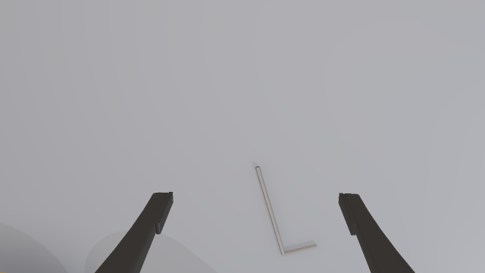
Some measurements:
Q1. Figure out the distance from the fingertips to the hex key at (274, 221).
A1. 10.3 cm.

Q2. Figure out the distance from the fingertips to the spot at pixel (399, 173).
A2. 12.9 cm.

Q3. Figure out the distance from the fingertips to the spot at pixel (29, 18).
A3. 16.9 cm.

